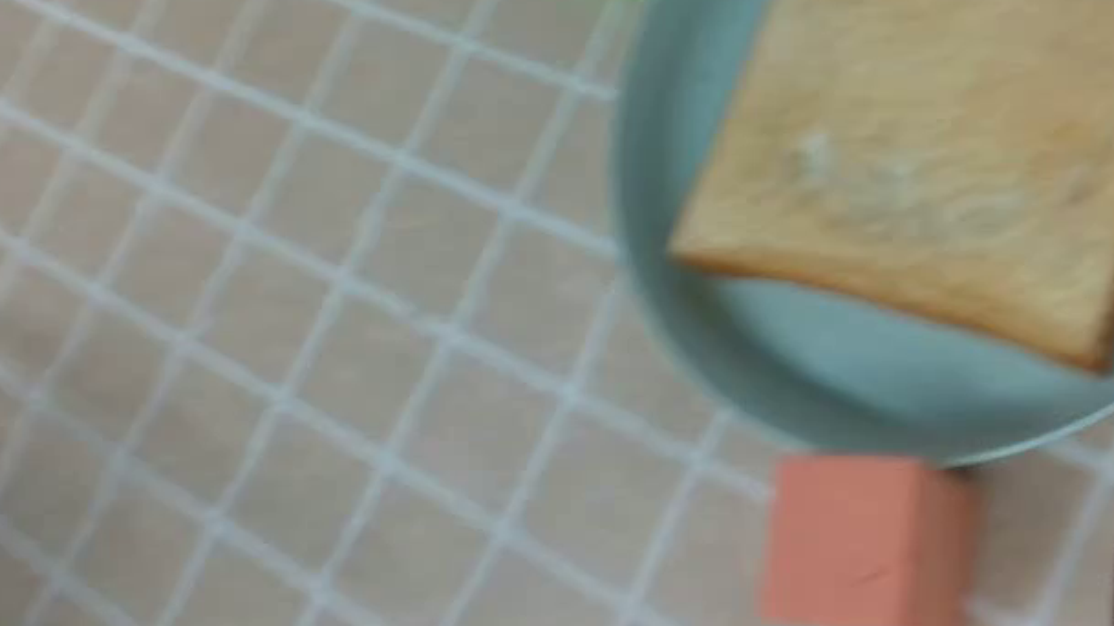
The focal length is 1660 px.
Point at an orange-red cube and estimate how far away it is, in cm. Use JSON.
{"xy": [867, 542], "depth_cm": 36.0}
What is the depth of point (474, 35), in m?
0.52
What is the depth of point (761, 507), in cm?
41.3
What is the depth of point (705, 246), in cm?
42.4
